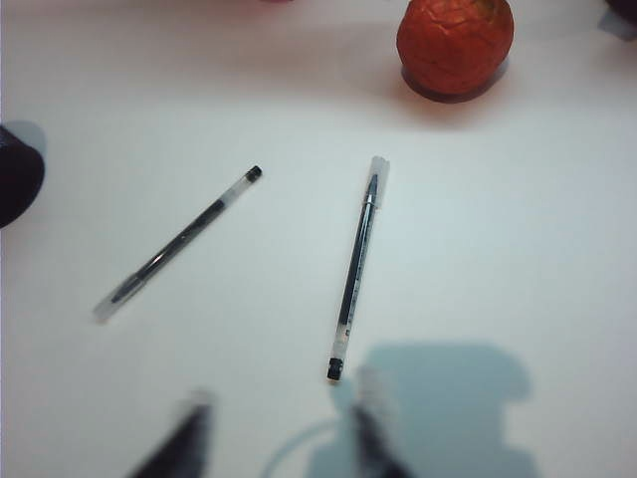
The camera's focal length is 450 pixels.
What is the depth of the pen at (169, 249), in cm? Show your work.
Real size ≈ 15.1 cm
Edges: (97, 316), (259, 168)
Size in pixels = sqrt((259 - 97)^2 + (316 - 168)^2) = 219 px
Depth = focal length * real size / size in pixels = 450 * 15.1 / 219 = 31.0 cm
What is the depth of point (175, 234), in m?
0.327
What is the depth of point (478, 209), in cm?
28.8
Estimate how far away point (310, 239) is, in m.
0.303
